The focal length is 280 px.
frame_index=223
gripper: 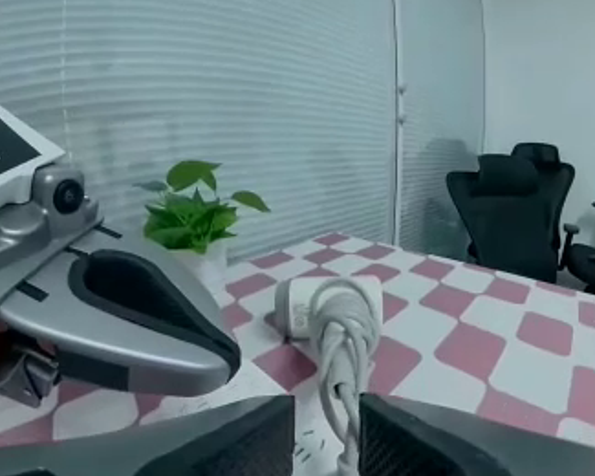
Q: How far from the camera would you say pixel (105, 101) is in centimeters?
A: 40.0cm
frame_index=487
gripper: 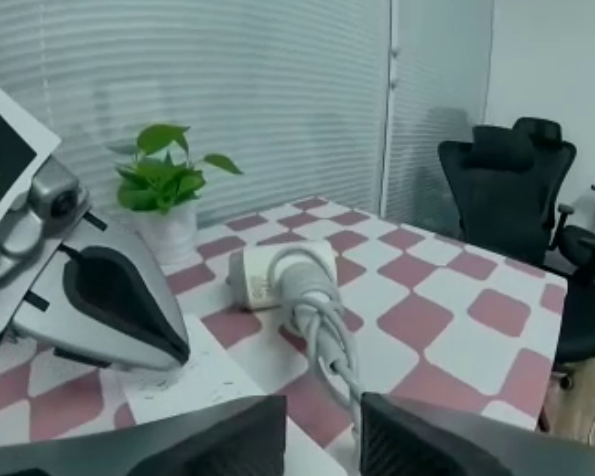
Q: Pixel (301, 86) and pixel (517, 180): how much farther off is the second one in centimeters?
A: 30.6cm
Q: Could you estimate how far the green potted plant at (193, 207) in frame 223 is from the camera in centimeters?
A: 37.2cm
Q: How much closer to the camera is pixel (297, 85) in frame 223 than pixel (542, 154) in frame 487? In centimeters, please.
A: 72.5cm
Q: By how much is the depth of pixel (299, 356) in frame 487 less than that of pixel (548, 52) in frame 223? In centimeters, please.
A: 94.7cm
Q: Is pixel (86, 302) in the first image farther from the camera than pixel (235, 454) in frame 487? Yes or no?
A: yes
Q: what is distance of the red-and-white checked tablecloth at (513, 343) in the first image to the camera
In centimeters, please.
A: 22.9cm
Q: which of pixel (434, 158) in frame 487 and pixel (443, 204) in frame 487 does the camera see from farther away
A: pixel (443, 204) in frame 487
